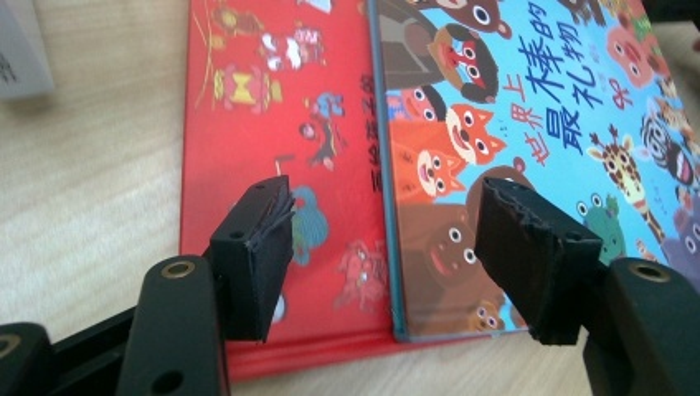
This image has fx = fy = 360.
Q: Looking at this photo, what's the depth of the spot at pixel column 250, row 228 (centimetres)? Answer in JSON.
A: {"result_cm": 7.2}
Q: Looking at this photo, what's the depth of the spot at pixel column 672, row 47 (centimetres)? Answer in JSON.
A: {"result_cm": 33.6}
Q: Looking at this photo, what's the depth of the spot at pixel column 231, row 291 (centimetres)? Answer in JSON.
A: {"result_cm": 7.1}
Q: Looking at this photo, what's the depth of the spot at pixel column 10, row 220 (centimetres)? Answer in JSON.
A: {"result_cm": 10.3}
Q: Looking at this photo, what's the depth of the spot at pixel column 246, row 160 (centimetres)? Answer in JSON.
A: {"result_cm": 12.5}
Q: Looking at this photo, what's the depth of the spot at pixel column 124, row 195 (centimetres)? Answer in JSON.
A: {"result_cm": 11.7}
